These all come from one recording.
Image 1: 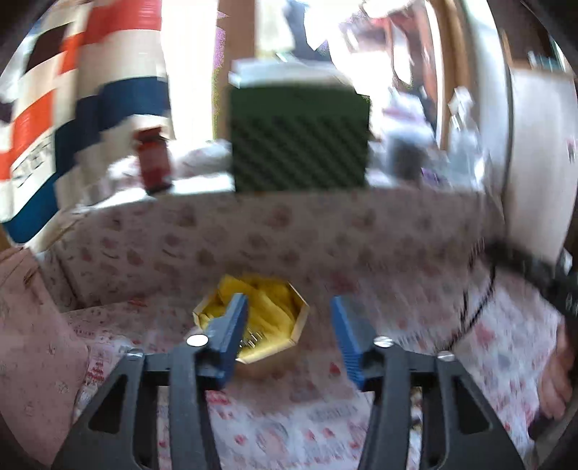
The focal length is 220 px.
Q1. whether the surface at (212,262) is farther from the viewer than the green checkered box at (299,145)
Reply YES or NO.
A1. YES

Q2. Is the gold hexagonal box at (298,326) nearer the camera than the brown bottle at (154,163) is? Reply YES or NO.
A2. YES

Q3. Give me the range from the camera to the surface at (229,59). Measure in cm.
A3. 31.4cm

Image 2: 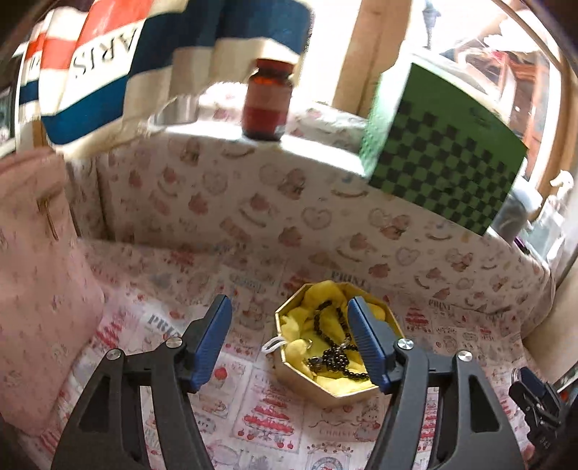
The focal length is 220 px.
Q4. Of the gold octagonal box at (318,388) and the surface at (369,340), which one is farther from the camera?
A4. the gold octagonal box at (318,388)

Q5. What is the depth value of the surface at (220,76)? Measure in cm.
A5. 17.0cm

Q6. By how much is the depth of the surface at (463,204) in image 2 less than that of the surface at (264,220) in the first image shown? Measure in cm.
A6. 12.7cm

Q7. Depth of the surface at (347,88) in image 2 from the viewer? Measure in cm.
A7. 29.4cm

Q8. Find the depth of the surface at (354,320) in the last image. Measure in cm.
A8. 10.2cm

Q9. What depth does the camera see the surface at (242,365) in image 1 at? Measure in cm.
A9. 17.8cm

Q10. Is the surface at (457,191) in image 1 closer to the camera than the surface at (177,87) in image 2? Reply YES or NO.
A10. NO

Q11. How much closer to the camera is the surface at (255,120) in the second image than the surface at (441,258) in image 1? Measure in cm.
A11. 14.5cm

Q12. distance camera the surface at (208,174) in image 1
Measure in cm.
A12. 36.2cm

